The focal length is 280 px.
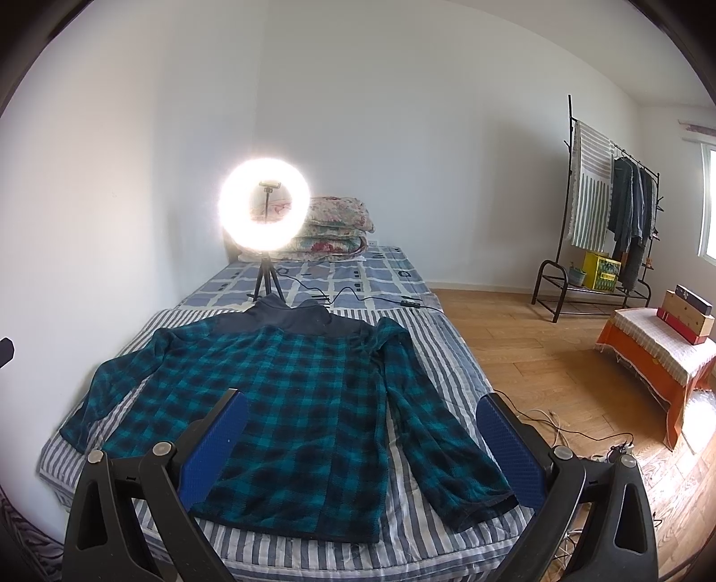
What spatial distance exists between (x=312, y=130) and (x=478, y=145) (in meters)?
1.307

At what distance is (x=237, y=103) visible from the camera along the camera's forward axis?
4.257 ft

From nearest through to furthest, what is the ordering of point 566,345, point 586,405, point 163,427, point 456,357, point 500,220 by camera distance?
point 163,427
point 456,357
point 586,405
point 566,345
point 500,220

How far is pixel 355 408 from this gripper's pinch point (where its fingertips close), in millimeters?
351

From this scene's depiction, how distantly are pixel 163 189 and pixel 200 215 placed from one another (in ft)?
1.081

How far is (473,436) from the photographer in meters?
0.390

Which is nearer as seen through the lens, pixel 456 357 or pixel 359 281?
pixel 456 357

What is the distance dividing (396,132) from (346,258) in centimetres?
118.4

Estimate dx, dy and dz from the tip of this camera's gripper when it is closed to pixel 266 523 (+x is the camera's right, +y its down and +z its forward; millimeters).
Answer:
(-115, 222, 121)

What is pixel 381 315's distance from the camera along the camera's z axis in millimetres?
822

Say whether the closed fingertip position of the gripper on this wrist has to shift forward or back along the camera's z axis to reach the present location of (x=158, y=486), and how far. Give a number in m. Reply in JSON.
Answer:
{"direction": "back", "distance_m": 0.081}

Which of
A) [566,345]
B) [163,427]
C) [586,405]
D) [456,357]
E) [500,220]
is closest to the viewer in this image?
[163,427]

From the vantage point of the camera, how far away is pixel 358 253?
55.19 inches

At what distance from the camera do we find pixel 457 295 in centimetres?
205.8

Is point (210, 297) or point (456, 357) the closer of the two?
point (456, 357)

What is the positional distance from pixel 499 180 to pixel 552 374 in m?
1.615

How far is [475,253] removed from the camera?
7.004 feet

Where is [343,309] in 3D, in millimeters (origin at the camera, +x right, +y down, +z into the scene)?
(-49, -8, 862)

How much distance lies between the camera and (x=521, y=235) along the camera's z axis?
6.752ft

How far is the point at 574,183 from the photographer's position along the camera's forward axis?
1.480 metres

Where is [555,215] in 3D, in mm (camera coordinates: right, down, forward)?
(1794, -885, 1957)

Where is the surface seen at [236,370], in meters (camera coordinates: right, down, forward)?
(-0.257, 0.121, 0.526)

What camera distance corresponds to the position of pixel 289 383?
0.507 meters

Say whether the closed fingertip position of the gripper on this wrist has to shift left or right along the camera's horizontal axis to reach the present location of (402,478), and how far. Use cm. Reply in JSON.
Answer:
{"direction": "right", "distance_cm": 5.9}

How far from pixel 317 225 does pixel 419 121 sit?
4.237 feet

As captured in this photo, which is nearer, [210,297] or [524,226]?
[210,297]

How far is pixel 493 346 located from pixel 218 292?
1.354 m
